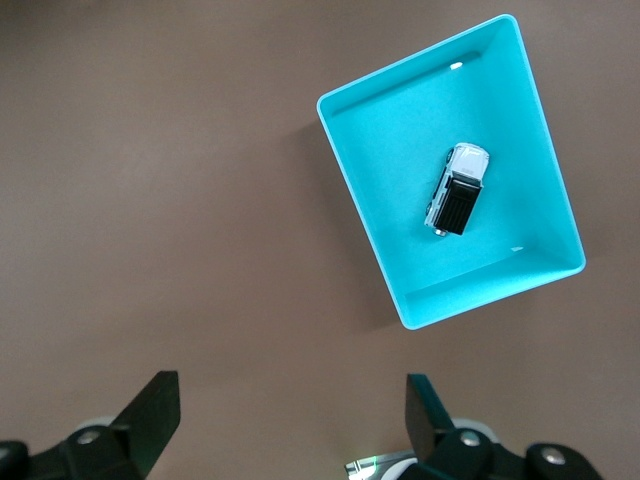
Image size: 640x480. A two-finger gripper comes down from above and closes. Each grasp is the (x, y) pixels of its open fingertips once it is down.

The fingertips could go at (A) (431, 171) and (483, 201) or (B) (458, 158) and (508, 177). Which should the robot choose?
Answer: A

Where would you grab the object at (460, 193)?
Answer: [[430, 184], [479, 204]]

